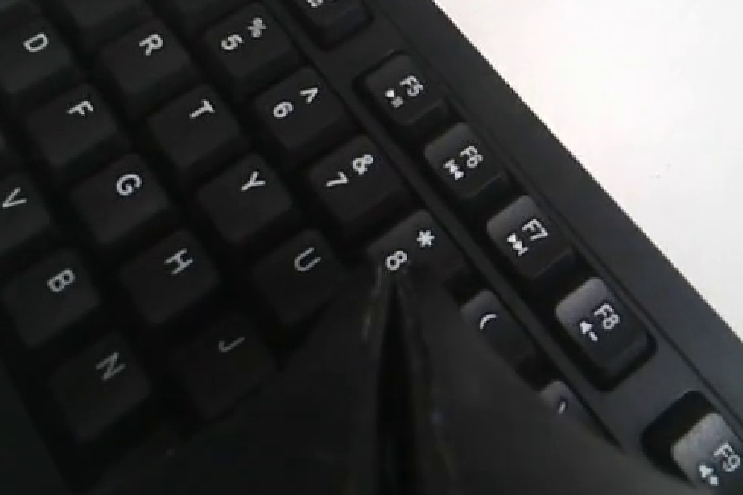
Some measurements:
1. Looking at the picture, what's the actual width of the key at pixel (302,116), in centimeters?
1.5 cm
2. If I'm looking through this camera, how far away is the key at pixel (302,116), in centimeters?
14.9 cm
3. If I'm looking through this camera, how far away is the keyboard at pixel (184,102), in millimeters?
150 mm
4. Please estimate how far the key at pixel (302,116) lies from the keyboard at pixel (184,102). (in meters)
0.024 m
